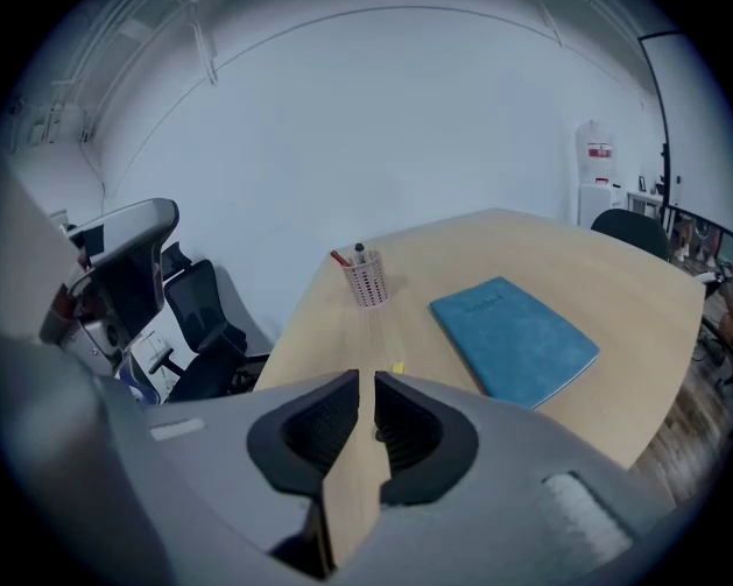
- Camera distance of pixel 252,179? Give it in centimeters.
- approximately 72.0 centimeters
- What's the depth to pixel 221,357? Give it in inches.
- approximately 30.6 inches
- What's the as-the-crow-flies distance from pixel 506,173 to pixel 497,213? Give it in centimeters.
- approximately 31.6 centimeters
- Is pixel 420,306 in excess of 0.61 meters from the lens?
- no
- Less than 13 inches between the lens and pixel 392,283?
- no
